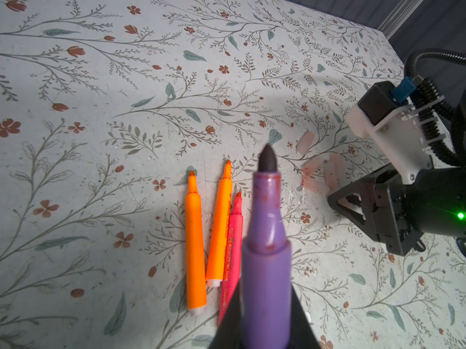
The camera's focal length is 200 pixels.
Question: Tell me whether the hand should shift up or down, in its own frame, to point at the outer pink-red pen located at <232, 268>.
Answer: down

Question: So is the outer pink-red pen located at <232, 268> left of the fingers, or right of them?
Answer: left

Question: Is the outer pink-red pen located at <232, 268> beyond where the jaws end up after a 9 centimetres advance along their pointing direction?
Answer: No.

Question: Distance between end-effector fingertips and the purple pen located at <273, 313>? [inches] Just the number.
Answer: 1.9

